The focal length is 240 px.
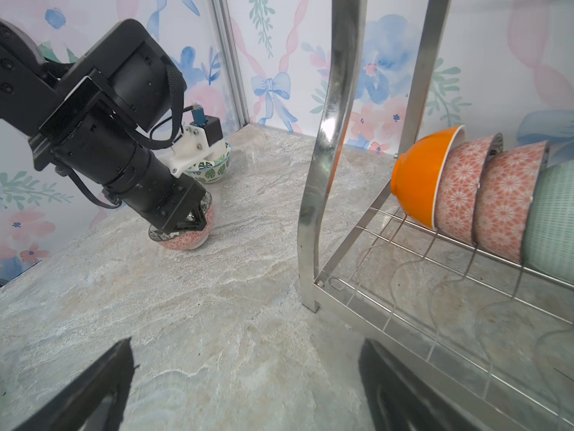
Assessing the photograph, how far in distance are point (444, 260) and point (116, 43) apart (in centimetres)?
42.1

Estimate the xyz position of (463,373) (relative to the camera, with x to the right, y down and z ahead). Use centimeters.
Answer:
(16.6, 14.2, 26.5)

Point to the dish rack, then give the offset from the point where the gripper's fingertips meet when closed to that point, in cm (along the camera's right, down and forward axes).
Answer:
(328, 149), offset (4.8, -10.1, 11.2)

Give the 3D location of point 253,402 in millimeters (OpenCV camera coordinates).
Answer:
(-36, 182, 250)

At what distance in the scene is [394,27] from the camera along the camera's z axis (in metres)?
0.44

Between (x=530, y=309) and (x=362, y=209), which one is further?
(x=362, y=209)

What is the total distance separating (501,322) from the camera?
0.971ft

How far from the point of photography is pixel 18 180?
0.39 metres

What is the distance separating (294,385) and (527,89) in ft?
1.59

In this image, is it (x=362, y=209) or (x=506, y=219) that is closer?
(x=506, y=219)

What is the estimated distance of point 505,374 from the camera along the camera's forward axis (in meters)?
0.26

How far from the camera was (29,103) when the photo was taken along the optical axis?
0.455ft

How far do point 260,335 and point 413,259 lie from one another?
0.734ft

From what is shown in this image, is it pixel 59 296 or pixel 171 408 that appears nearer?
pixel 171 408

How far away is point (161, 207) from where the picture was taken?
25.4 cm

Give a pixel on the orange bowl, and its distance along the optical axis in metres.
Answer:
[417,179], 0.302 metres

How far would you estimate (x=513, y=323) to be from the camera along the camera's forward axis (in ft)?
0.97

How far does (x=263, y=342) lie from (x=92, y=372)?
0.24 meters

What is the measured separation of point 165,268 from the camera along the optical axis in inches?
14.85
